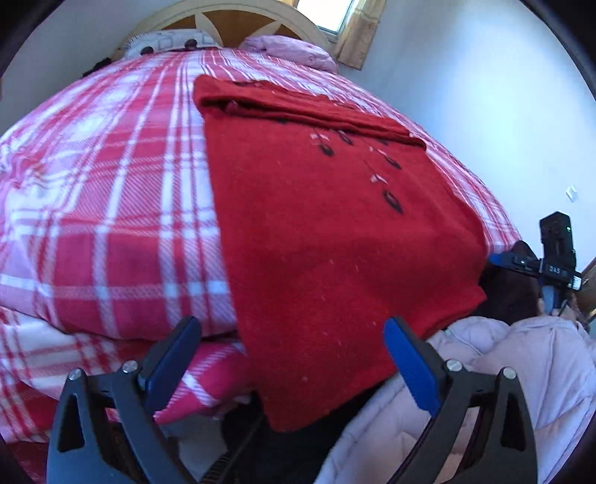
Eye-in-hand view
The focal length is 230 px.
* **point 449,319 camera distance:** 18.1 centimetres
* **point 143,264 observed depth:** 10.2 centimetres
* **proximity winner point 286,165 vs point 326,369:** Point 326,369
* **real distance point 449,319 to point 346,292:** 13.9 centimetres
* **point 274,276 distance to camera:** 12.1 centimetres
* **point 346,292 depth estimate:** 13.4 centimetres
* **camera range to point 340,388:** 11.4 centimetres
